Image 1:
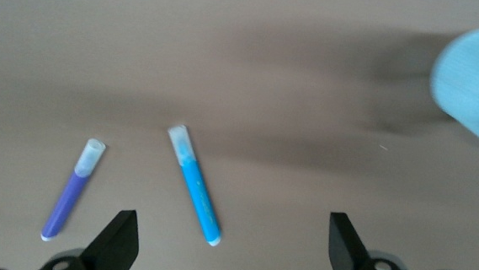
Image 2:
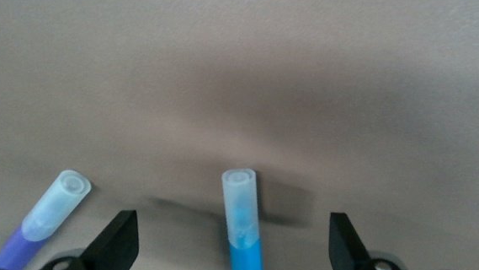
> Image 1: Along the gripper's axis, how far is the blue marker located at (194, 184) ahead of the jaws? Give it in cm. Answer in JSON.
{"answer_cm": 14.5}
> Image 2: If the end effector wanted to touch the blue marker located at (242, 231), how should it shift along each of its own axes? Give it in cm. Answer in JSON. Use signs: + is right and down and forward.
{"right_cm": 0.3, "down_cm": 0.0, "forward_cm": -1.0}
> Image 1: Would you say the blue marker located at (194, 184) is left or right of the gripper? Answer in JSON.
{"answer": "left"}
